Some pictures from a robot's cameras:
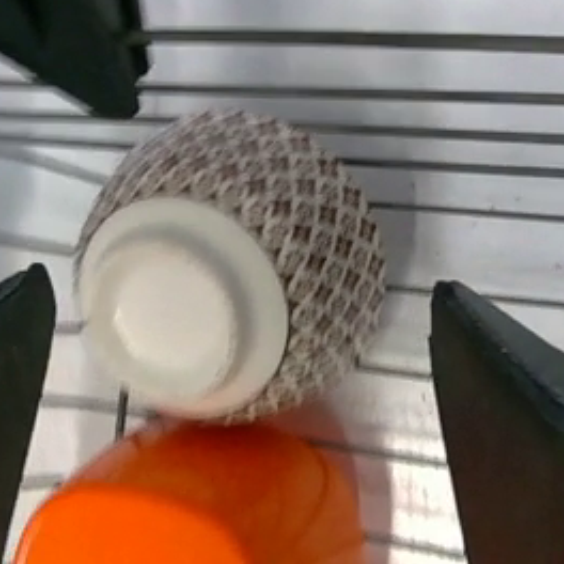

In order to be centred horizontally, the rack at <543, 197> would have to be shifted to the left.
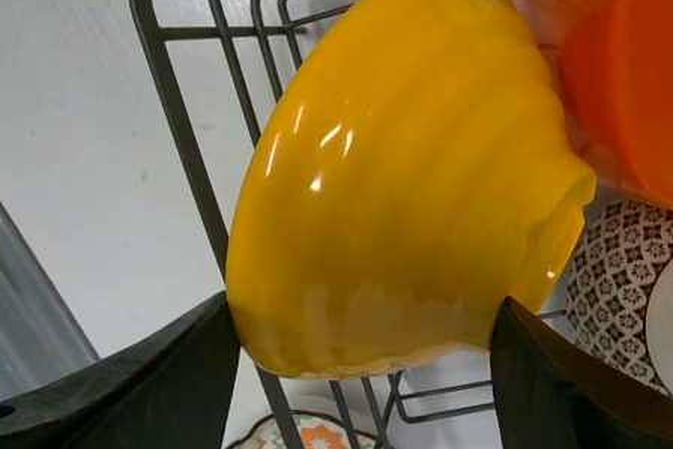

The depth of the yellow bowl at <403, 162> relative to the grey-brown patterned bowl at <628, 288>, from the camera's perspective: closer.
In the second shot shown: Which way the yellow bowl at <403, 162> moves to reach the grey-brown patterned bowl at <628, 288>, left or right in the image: right.
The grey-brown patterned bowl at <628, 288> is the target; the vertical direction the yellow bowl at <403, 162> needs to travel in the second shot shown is down.
